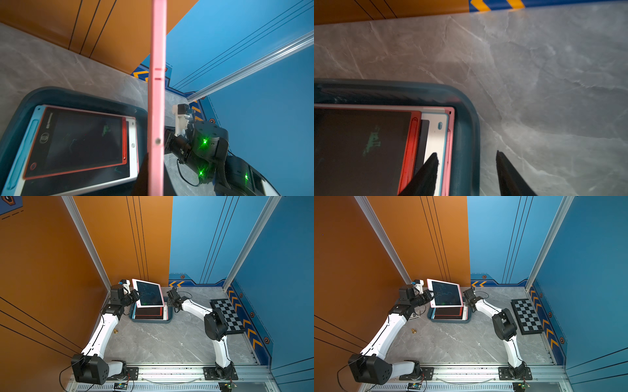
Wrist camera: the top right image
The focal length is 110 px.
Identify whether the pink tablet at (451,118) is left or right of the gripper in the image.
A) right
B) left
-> B
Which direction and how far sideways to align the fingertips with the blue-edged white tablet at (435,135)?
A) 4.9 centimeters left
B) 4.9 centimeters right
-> A
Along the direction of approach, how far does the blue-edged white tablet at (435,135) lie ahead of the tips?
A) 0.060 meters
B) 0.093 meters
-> A
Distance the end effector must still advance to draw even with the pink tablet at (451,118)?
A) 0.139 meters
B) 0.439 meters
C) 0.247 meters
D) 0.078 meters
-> D
